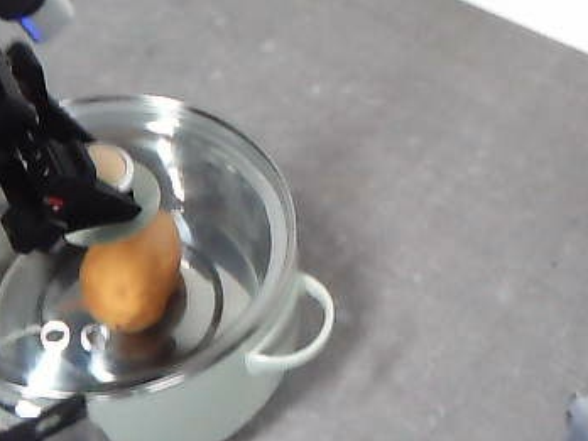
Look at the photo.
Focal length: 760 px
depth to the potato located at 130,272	516 mm
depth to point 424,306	627 mm
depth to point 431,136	748 mm
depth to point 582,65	820 mm
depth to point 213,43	823 mm
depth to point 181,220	570 mm
